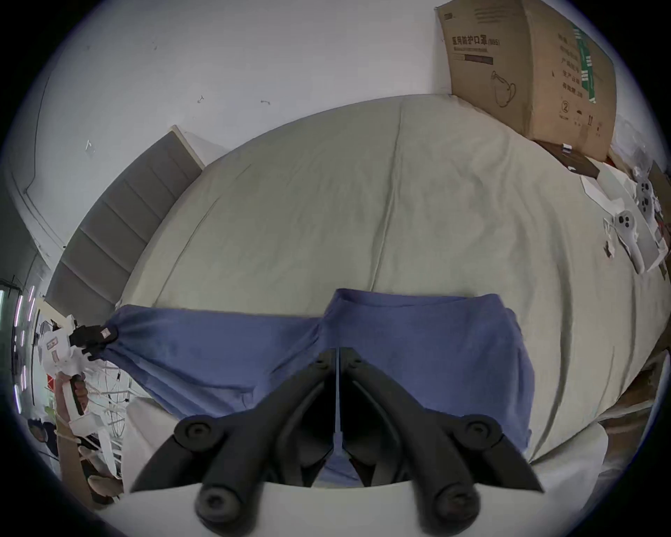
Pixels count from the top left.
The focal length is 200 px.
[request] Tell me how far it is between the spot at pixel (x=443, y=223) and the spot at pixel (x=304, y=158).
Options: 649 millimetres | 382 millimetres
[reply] 382 millimetres
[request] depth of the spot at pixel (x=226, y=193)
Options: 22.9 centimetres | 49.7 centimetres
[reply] 49.7 centimetres
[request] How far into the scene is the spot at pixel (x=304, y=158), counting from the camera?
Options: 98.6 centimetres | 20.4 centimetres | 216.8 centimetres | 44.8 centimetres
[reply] 44.8 centimetres
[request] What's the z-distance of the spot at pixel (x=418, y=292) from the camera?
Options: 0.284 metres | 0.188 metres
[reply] 0.188 metres
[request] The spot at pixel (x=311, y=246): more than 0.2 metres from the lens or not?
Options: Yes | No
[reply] Yes
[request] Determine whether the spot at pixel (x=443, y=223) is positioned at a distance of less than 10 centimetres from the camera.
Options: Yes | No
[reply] No
